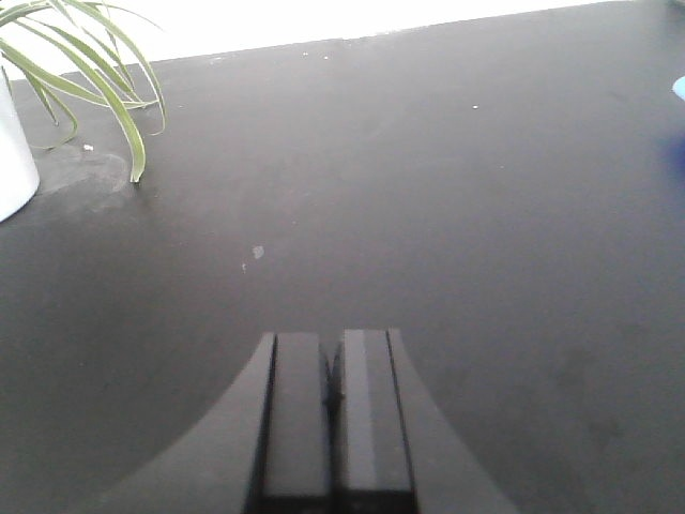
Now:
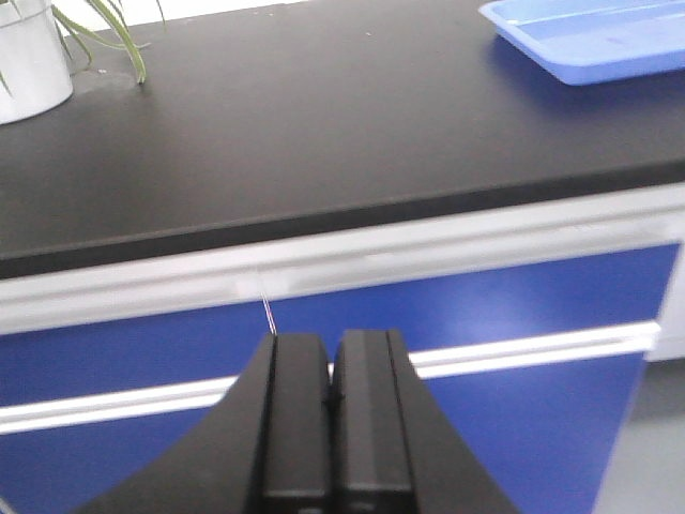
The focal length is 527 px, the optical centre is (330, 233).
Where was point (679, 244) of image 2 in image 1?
out of view
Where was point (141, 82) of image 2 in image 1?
[136, 182]
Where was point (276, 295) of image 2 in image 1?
out of view
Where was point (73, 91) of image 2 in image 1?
[39, 186]
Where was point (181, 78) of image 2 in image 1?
[195, 173]
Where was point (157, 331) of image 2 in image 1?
out of view
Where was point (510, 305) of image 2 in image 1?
out of view
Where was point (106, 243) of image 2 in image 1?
out of view
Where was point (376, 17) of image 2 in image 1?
[478, 73]
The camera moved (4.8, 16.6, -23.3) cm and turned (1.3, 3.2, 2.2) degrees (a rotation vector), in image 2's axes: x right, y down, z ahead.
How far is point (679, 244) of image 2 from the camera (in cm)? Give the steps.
In image 1: out of view, so can't triangulate
Depth by eye: about 47.3 cm
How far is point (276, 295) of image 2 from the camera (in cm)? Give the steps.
In image 1: out of view, so can't triangulate
Depth by eye: about 47.7 cm
